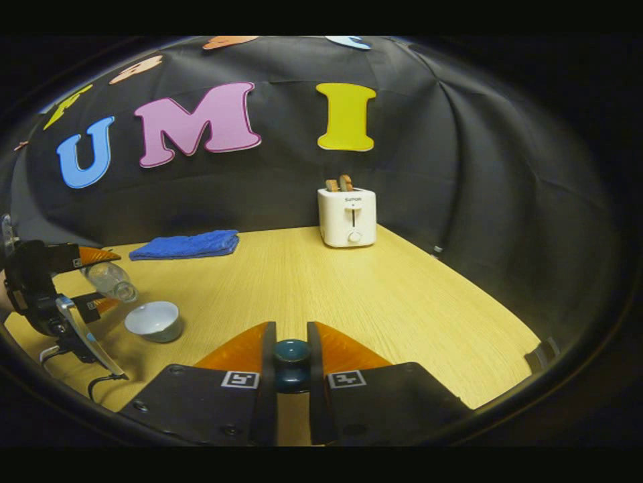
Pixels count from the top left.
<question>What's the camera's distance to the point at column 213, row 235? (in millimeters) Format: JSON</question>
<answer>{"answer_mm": 589}</answer>
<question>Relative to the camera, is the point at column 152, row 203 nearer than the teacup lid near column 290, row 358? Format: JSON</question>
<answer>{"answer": false}</answer>
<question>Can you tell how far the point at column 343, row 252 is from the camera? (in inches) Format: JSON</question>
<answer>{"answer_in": 20.4}</answer>
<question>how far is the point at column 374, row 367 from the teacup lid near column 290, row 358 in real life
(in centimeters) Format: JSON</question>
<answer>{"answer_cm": 4.2}</answer>
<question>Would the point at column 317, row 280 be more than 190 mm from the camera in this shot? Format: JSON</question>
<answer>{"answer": true}</answer>
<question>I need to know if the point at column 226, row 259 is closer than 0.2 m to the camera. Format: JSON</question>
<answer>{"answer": false}</answer>
